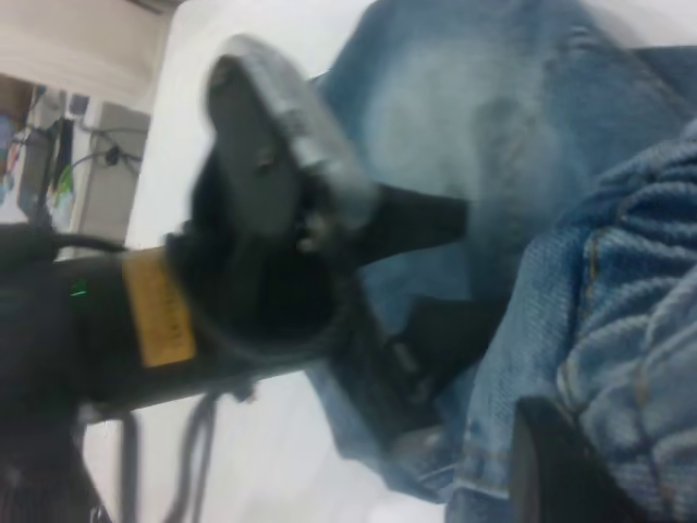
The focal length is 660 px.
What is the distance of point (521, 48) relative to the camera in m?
0.31

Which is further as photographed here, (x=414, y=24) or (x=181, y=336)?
(x=414, y=24)

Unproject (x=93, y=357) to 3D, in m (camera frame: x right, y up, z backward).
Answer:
(-0.080, -0.029, -0.215)

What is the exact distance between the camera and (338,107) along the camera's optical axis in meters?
0.41

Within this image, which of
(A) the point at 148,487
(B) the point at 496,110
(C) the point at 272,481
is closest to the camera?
(B) the point at 496,110

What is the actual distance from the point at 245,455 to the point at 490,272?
29.9cm

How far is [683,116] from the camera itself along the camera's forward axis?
10.35 inches

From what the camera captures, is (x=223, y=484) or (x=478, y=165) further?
(x=223, y=484)

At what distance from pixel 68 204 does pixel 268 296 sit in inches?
62.37

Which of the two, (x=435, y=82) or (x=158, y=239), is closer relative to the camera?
(x=435, y=82)

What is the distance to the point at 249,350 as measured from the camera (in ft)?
0.73

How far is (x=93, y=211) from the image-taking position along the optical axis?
164.6cm

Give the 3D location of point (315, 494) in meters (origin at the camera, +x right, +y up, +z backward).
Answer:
(-0.018, -0.152, -0.447)

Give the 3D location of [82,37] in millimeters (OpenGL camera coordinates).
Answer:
(-337, 299, -865)

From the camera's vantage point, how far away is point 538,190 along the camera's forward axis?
0.30 meters

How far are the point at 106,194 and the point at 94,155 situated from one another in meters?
0.10

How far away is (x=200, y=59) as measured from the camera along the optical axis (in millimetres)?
744

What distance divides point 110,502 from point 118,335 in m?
0.64

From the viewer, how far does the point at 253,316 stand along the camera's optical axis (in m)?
0.22

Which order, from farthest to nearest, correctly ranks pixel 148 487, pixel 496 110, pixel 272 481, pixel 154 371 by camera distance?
pixel 148 487
pixel 272 481
pixel 496 110
pixel 154 371

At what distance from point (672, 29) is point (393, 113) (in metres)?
0.14

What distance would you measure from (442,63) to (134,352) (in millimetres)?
222

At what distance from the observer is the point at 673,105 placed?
10.48 inches
